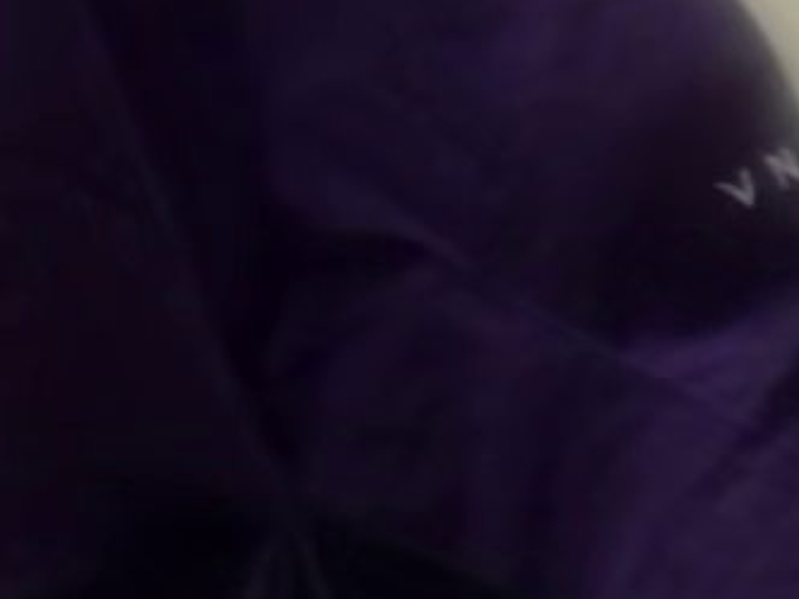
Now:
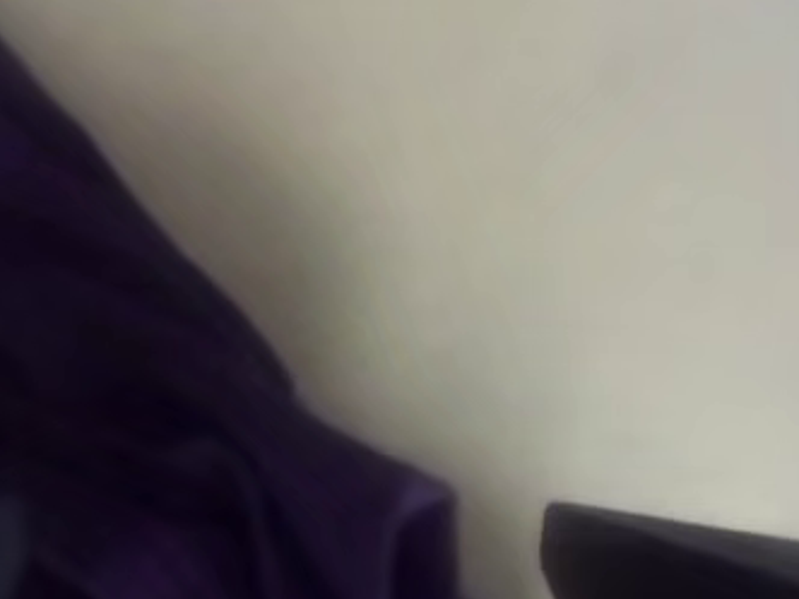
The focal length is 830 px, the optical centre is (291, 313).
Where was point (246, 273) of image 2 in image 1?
[771, 45]
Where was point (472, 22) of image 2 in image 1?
out of view
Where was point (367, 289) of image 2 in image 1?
out of view
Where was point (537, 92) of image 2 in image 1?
out of view
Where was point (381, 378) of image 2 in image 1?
out of view
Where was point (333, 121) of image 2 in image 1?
out of view
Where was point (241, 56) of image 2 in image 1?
out of view
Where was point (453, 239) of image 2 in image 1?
out of view
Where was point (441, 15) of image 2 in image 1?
out of view
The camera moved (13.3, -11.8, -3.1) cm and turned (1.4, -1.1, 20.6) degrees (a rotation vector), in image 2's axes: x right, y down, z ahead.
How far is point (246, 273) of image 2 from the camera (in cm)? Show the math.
Same point in image 1: (771, 45)
Lens distortion: too large to triangulate
Estimated depth ≈ 25.5 cm
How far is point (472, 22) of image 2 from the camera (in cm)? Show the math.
Same point in image 1: out of view, so can't triangulate
Estimated depth ≈ 27.2 cm
